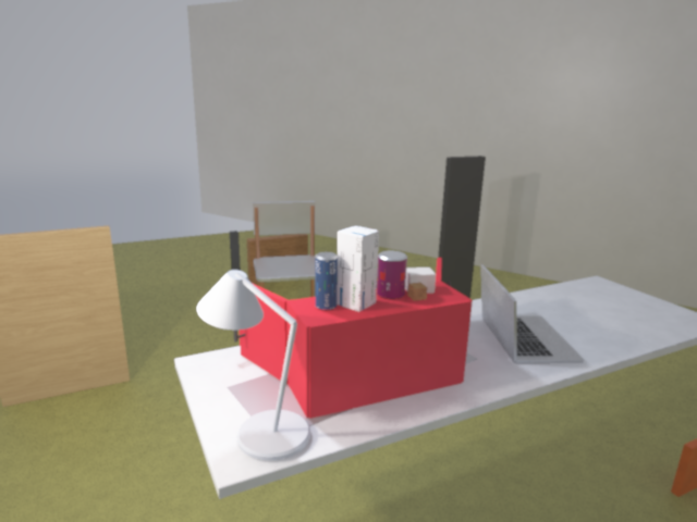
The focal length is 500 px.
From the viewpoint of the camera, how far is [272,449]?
1.063 m

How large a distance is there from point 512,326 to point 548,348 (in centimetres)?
18.7

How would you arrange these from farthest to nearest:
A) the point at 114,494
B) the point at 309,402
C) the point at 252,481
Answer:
the point at 114,494 → the point at 309,402 → the point at 252,481

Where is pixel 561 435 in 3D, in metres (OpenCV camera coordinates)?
(1.033, 0.848, 2.441)

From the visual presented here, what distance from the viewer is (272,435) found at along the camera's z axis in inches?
43.58

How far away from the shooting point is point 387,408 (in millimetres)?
1246

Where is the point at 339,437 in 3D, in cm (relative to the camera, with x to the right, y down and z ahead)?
(-2.1, 40.0, 113.6)

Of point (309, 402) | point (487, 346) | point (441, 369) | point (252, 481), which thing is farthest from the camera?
point (487, 346)

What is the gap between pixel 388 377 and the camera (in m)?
1.253

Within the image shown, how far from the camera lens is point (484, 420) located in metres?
2.541

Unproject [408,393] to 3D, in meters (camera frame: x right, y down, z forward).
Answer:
(0.156, 0.341, 1.295)

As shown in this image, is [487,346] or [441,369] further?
[487,346]

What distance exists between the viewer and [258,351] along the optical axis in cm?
139.5

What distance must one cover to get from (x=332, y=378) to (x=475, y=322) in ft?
2.382

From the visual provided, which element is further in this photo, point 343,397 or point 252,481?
point 343,397

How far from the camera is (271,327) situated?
4.337ft

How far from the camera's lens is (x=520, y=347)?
153.9 cm

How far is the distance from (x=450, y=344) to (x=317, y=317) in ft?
1.209

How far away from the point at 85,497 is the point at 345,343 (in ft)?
5.019

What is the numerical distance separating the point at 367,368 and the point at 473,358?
1.392ft

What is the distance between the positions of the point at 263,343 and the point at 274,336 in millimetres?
68

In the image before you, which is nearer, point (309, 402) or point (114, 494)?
point (309, 402)

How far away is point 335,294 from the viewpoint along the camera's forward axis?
1206 mm
